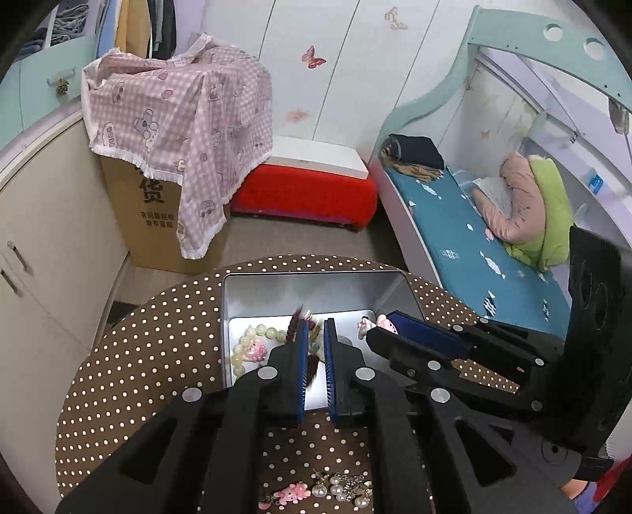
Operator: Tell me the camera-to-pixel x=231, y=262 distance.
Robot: 44.2 inches
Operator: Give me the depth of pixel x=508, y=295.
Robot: 31.5 inches
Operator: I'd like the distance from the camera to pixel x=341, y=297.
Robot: 8.2 inches
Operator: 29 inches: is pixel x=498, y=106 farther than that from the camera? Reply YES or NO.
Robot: YES
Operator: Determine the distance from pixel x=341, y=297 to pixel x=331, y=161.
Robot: 43.4 inches
